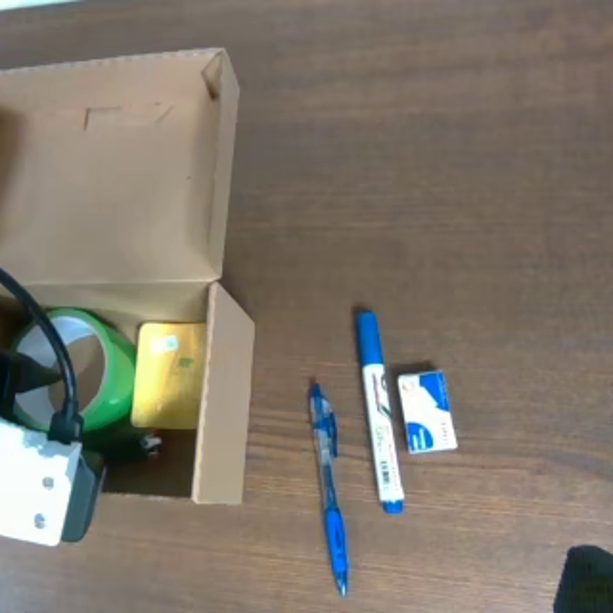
Query: If the image is rotated 180 degrees, which side of the pen located at 318,405 does the green tape roll located at 102,363 end up on: right or left?
Result: Right
Query: If a vertical line swept across the image from left to right, which would it hit last: the pen located at 318,405 or the green tape roll located at 102,363?
Result: The pen
Query: When a scanner sweeps this picture from top to bottom, does it reach the marker located at 391,491 earlier than the blue cap located at 366,318?
Result: No
